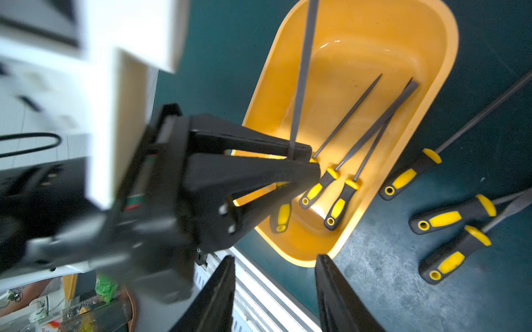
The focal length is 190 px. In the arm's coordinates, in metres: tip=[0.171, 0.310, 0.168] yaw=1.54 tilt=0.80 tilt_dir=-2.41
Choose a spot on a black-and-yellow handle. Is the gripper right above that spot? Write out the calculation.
Black-and-yellow handle: pixel (444, 261)
Going straight down, the gripper lands at: (343, 220)
Error right in the picture ≈ 0.089 m
Error up in the picture ≈ -0.024 m
Picture right, in the arm's axes = (cos(yaw), sin(yaw)) = (cos(1.54), sin(1.54)) = (0.031, 1.000)
Picture up, in the arm's axes = (-sin(yaw), cos(yaw)) = (-1.000, 0.031)
Move = error right × picture right + error up × picture up = 0.089 × (0.031, 1.000) + (-0.024) × (-1.000, 0.031) = (0.027, 0.088) m
Goal = tip + move = (0.171, 0.310) + (0.027, 0.088) = (0.198, 0.398) m
Distance to move = √(0.027² + 0.088²) = 0.092 m
Lined up (within 0.02 m)? 0.092 ≥ 0.02, so no
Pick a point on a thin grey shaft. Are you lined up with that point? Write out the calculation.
Thin grey shaft: pixel (466, 127)
Going straight down, the gripper lands at: (343, 220)
Error right in the picture ≈ 0.109 m
Error up in the picture ≈ 0.090 m
Picture right, in the arm's axes = (cos(yaw), sin(yaw)) = (cos(1.54), sin(1.54)) = (0.031, 1.000)
Picture up, in the arm's axes = (-sin(yaw), cos(yaw)) = (-1.000, 0.031)
Move = error right × picture right + error up × picture up = 0.109 × (0.031, 1.000) + 0.090 × (-1.000, 0.031) = (-0.087, 0.112) m
Goal = tip + move = (0.171, 0.310) + (-0.087, 0.112) = (0.084, 0.422) m
Distance to move = √((-0.087)² + 0.112²) = 0.142 m
Lined up (within 0.02 m)? 0.142 ≥ 0.02, so no
